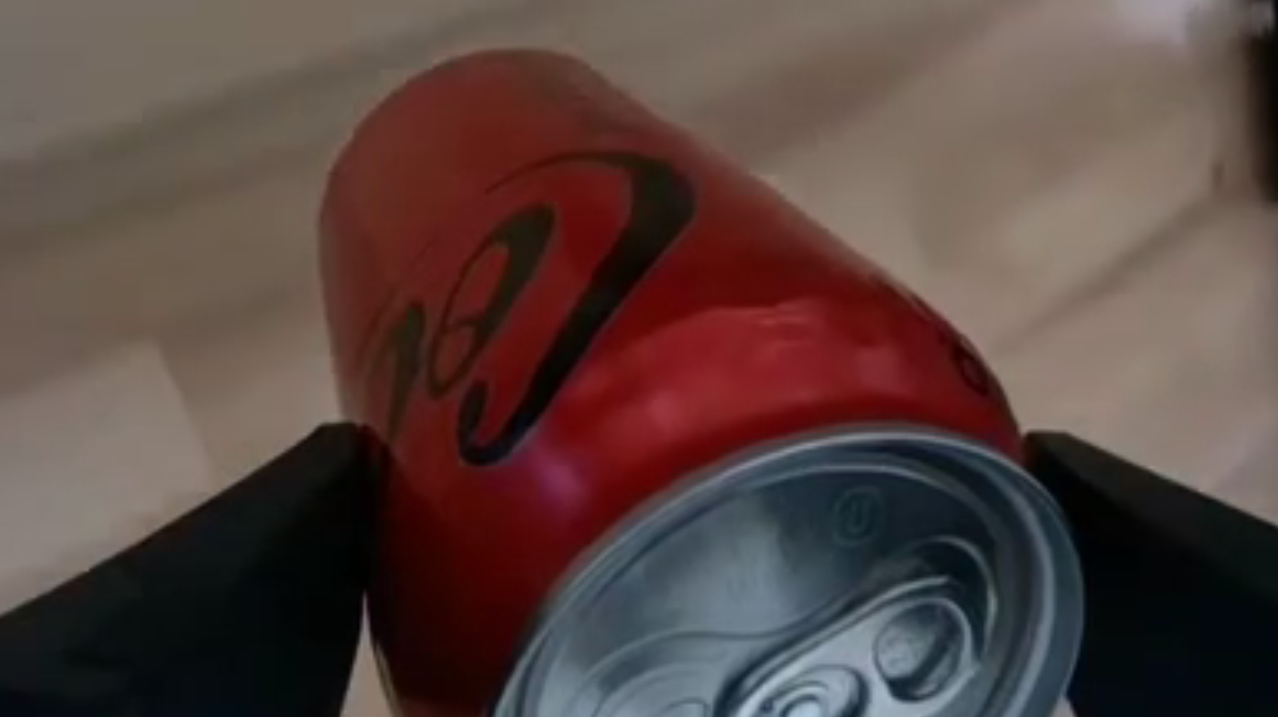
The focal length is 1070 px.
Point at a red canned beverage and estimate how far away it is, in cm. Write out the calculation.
Pixel: (724, 603)
Endpoints: (382, 511), (1013, 421)
Size in the image = √((1013 − 382)² + (511 − 421)²) = 637 px
True size ≈ 5.5 cm
Distance from the camera = focal length × true size ÷ size in the image = 1070 × 5.5 ÷ 637 = 9.2 cm
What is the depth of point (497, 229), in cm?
10.4
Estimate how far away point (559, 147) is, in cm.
11.6
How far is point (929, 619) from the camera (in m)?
0.092
